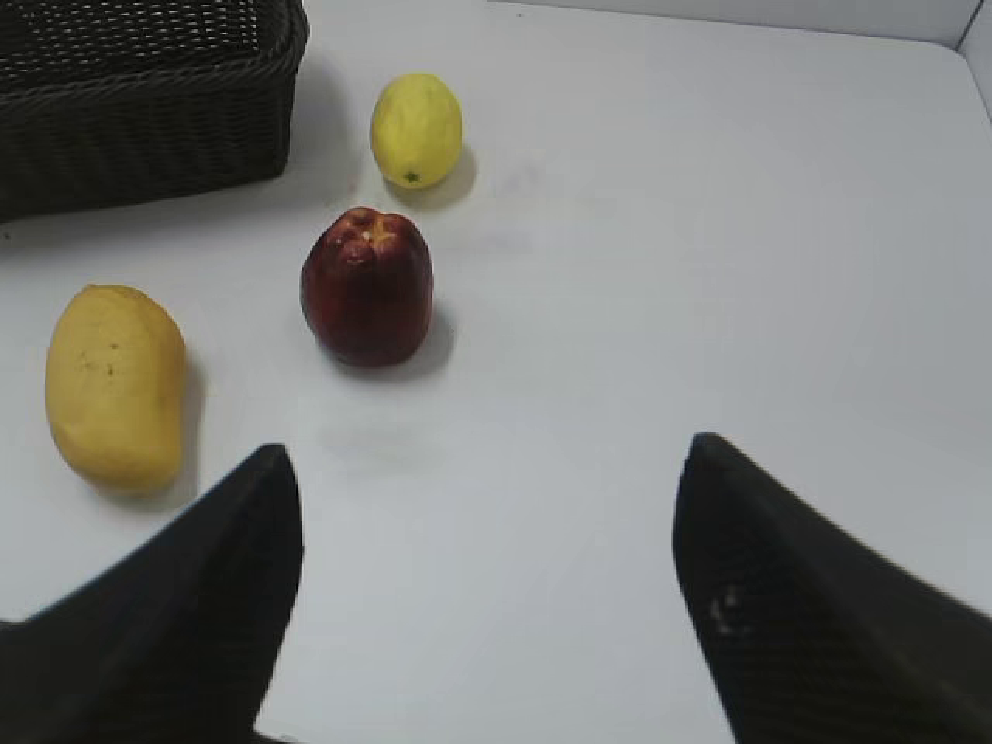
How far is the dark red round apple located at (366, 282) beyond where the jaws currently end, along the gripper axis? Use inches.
9.7 inches ahead.
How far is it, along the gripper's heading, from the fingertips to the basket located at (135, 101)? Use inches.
The basket located at (135, 101): 12.8 inches.
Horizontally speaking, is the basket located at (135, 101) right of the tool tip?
No
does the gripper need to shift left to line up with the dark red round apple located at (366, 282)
Yes
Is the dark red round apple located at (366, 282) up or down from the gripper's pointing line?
Move down.
